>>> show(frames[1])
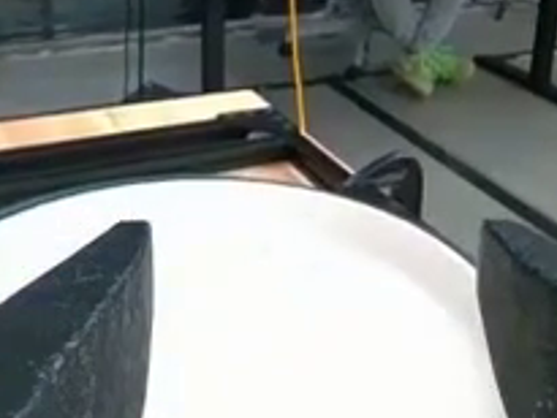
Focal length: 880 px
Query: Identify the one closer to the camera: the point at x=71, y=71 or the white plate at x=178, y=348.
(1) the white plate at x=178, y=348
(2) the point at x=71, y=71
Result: (1)
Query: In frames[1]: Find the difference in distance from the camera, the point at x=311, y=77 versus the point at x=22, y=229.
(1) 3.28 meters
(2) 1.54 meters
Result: (1)
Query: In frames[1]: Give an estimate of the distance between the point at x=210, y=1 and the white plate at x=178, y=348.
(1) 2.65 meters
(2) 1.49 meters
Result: (1)
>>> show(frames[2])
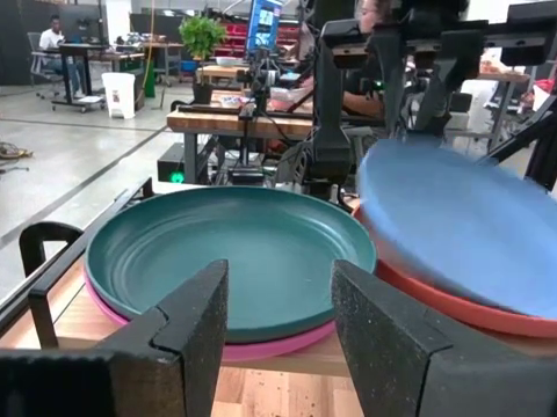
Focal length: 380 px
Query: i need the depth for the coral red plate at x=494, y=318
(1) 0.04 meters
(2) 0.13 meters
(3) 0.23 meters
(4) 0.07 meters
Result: (3)
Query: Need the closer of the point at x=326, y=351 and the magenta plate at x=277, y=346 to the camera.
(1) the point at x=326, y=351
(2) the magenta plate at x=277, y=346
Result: (2)
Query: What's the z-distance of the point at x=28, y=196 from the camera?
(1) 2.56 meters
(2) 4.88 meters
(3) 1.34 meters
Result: (1)
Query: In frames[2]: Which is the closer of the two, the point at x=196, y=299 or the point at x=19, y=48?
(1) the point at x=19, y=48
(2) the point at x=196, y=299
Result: (2)
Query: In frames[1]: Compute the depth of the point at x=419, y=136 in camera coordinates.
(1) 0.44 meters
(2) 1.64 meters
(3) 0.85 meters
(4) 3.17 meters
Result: (4)
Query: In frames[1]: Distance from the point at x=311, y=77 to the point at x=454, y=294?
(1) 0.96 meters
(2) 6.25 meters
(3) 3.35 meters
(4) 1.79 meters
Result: (3)
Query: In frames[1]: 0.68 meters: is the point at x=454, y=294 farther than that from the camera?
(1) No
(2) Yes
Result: (1)
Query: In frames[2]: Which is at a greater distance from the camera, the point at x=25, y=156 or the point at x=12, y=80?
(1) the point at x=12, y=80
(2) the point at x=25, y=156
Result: (1)
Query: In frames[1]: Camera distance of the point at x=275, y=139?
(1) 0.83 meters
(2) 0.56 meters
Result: (1)
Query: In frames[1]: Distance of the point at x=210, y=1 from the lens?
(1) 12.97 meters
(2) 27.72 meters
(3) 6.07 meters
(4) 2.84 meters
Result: (4)
